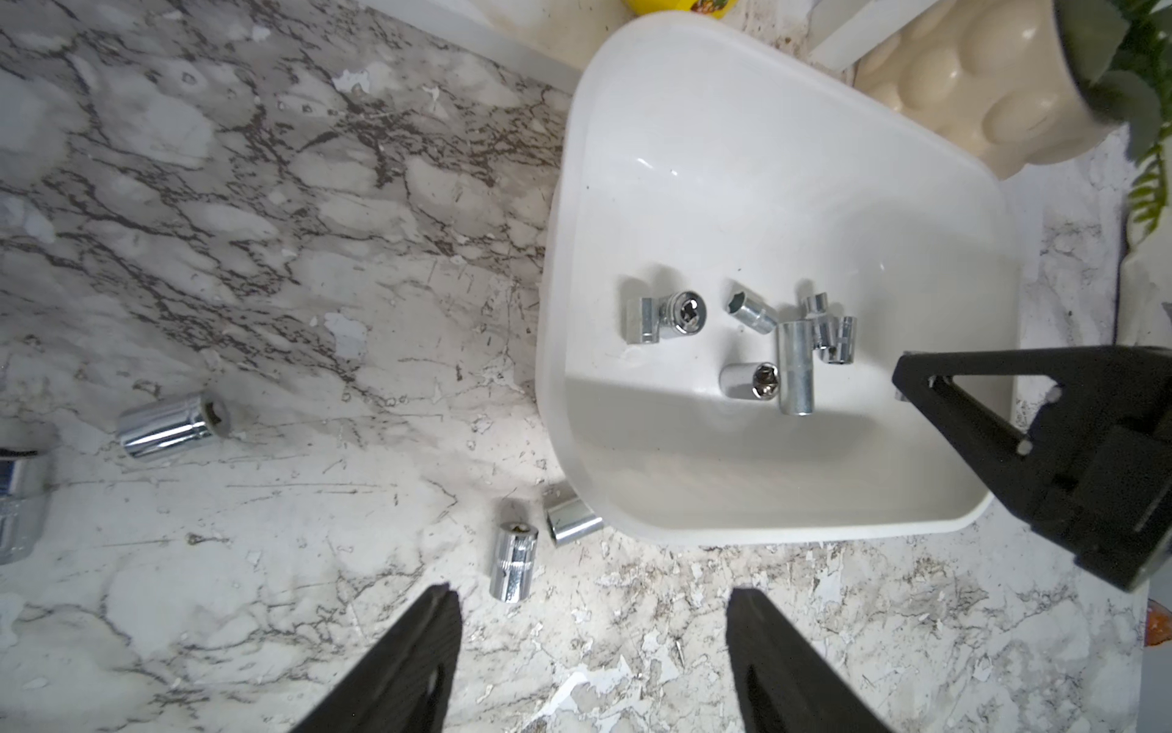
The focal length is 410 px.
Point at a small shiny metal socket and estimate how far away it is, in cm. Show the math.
Pixel: (751, 311)
Edge pixels: (730, 299), (776, 327)
Size in pixels = sqrt((776 - 730)^2 + (327 - 299)^2) = 54 px
True size ≈ 2.9 cm
Depth = focal length * true size / size in pixels = 410 * 2.9 / 54 = 22.0 cm
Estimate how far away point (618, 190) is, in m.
0.19
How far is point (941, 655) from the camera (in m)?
0.30
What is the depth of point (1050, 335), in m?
0.35
